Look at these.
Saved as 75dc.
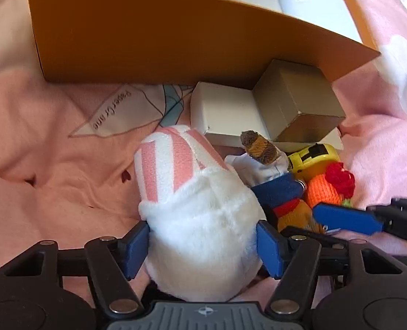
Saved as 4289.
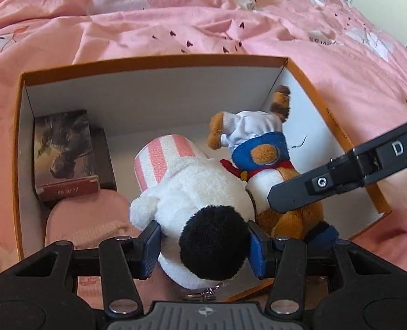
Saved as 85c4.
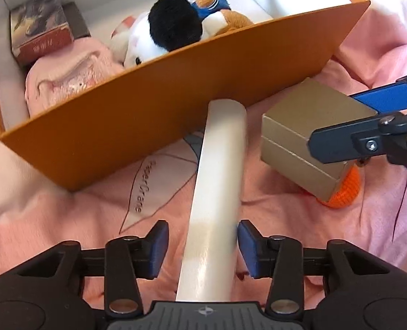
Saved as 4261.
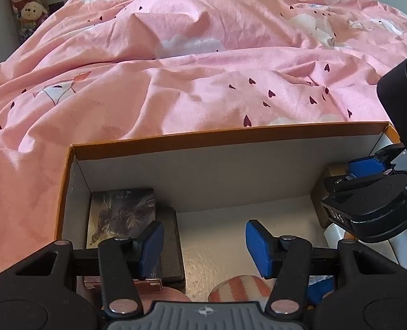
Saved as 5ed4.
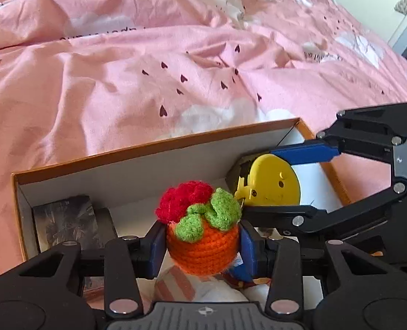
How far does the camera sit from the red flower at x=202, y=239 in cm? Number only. 13.3
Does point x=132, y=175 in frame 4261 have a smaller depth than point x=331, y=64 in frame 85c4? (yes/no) Yes.
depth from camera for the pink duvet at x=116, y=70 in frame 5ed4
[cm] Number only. 37.7
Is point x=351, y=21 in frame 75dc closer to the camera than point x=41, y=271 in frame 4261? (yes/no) No.
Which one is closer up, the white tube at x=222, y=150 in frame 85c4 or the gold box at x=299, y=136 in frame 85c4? gold box
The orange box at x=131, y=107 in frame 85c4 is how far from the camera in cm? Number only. 15.9
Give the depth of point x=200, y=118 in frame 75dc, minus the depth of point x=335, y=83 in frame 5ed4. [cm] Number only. -19.7
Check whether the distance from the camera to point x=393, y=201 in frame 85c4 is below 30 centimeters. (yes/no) Yes.
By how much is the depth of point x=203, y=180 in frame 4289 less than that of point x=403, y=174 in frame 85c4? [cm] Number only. 4.8
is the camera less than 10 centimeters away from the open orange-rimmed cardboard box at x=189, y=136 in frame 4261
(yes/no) No.
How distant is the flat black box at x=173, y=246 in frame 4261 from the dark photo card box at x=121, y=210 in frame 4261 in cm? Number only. 5.4
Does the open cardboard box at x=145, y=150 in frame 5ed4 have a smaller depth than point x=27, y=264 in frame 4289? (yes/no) No.
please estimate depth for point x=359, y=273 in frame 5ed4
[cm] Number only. 7.8
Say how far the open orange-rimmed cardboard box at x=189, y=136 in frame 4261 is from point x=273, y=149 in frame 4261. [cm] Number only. 7.5
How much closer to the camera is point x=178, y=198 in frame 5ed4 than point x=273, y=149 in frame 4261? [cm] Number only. 8.7
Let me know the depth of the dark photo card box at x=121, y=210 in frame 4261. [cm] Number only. 21.8
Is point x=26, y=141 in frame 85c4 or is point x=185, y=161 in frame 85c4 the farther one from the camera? point x=185, y=161 in frame 85c4
